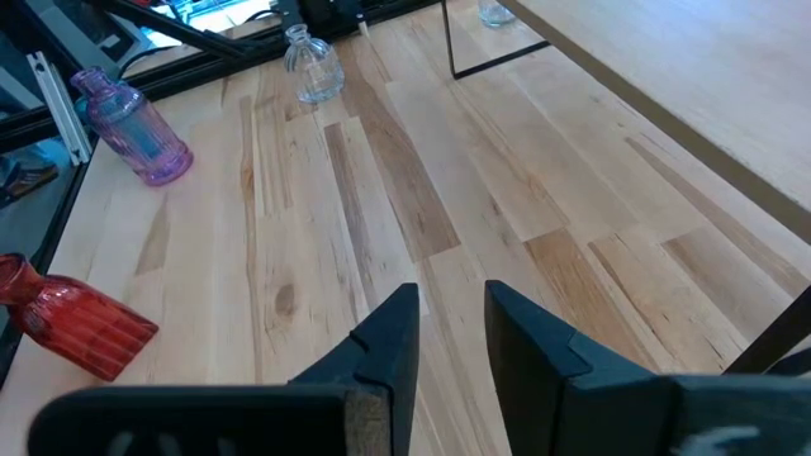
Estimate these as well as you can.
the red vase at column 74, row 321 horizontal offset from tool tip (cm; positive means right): -25.7
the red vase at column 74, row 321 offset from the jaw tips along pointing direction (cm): 15.7
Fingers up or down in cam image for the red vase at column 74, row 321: down
